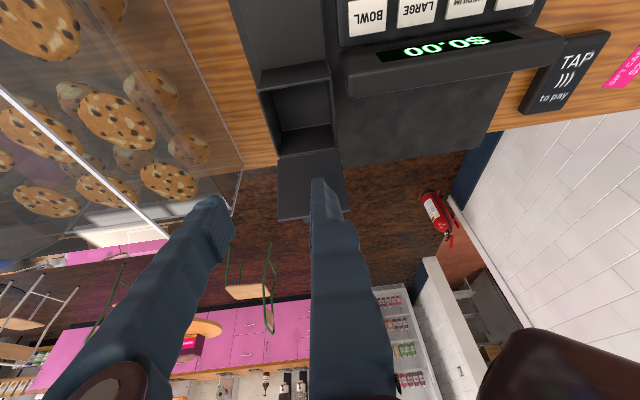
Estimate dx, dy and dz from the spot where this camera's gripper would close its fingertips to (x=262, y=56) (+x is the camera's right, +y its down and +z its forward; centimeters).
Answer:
(-6.6, -17.5, 9.0)

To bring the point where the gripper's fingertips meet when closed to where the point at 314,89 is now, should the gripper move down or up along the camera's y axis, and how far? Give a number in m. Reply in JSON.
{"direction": "up", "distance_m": 0.159}

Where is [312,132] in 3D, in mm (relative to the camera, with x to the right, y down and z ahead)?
(-12, -107, 366)

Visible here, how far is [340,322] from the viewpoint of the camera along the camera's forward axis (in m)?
0.068

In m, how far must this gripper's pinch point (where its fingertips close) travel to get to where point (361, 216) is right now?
2.149

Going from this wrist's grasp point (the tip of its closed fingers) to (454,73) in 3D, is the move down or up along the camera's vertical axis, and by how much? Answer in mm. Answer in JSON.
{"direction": "up", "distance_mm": 139}

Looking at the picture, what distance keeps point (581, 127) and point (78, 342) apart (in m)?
6.071

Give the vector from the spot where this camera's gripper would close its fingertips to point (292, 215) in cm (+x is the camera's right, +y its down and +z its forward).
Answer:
(-2.8, 2.0, 8.6)

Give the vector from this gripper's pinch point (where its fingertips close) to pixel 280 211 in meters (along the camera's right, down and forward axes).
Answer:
(-0.044, 0.015, 0.091)

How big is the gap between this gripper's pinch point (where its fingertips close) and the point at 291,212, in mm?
94

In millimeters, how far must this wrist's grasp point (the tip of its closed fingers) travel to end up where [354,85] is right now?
148

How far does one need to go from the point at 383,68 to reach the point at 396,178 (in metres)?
1.792

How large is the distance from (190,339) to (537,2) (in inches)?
114.48

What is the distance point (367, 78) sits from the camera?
25.3 cm

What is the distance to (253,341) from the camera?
327.4cm

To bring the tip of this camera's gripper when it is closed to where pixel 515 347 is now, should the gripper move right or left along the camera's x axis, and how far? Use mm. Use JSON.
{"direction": "right", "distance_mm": 59}

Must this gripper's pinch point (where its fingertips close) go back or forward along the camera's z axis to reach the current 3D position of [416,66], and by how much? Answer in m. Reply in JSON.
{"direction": "forward", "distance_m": 0.054}

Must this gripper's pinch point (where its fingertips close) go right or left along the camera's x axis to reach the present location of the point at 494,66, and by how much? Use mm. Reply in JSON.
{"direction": "right", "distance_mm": 197}

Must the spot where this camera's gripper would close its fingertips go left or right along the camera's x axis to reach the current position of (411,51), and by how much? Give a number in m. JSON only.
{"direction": "right", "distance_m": 0.109}

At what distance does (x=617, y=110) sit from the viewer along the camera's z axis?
1.733 ft
